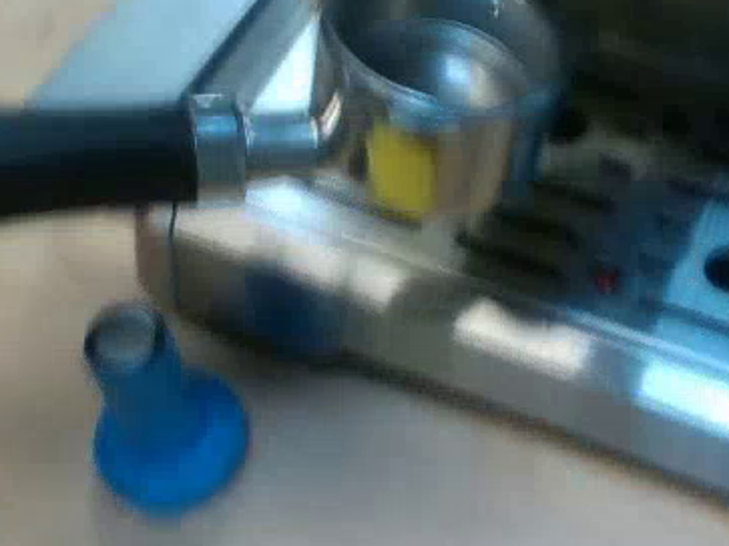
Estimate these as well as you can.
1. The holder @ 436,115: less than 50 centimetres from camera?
Yes.
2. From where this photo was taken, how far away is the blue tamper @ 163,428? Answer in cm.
38.4 centimetres.
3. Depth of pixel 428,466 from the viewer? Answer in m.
0.406 metres.
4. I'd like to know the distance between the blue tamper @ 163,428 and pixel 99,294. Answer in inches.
3.7 inches.
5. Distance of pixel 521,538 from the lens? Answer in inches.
15.3 inches.
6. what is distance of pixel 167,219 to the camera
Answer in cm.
40.8 centimetres.
